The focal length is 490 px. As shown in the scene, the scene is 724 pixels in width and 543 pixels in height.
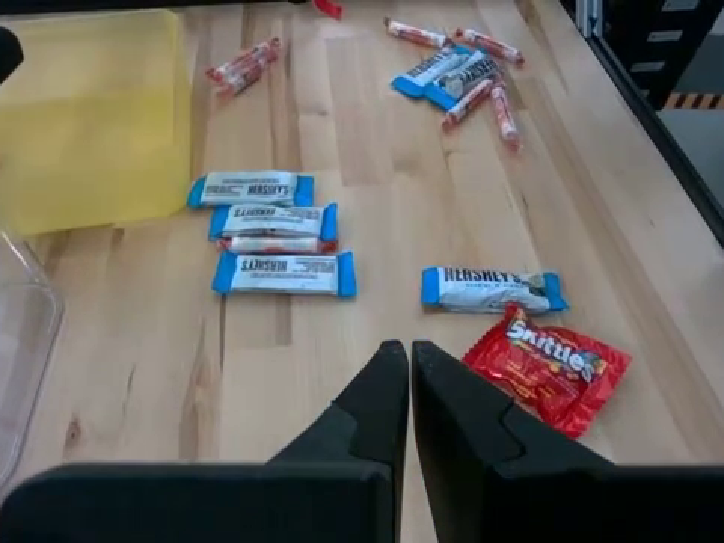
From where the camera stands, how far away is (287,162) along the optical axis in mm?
406

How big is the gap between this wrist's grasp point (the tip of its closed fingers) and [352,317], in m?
0.214

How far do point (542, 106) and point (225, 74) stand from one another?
29.6 centimetres

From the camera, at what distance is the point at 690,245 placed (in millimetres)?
357

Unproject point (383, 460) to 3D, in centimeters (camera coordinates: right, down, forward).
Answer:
(0.3, 2.3, 5.8)

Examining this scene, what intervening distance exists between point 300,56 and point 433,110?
0.153m

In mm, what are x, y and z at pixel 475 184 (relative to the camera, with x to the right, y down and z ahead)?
(91, -70, 392)

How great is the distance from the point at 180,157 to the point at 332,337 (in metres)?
0.175

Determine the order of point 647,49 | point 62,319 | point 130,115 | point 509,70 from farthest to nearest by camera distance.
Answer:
1. point 647,49
2. point 509,70
3. point 130,115
4. point 62,319

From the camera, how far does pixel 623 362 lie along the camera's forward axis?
29.0 cm

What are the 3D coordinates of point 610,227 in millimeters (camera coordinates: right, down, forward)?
(188, -34, 367)

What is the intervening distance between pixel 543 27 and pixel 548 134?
0.178 metres

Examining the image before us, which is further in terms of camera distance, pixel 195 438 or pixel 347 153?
pixel 347 153

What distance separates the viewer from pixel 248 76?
1.520 ft

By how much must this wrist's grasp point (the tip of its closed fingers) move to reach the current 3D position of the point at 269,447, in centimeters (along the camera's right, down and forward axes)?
(-6.3, 7.9, 16.6)

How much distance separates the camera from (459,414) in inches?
2.80

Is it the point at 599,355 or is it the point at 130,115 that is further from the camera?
the point at 130,115

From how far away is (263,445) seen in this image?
10.84 inches

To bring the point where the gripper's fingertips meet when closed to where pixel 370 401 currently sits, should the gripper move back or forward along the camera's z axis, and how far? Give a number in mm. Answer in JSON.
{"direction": "back", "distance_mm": 34}

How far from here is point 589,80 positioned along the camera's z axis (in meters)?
0.472

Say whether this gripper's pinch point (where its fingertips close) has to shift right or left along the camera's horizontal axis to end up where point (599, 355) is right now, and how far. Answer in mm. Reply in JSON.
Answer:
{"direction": "right", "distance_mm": 134}

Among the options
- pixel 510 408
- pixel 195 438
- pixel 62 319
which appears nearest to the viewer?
pixel 510 408

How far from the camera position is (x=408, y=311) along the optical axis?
12.80 inches

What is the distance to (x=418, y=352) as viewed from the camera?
100 mm

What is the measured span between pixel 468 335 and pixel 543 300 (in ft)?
0.177

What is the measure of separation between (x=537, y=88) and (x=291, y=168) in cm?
25.0

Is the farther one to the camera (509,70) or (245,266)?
(509,70)
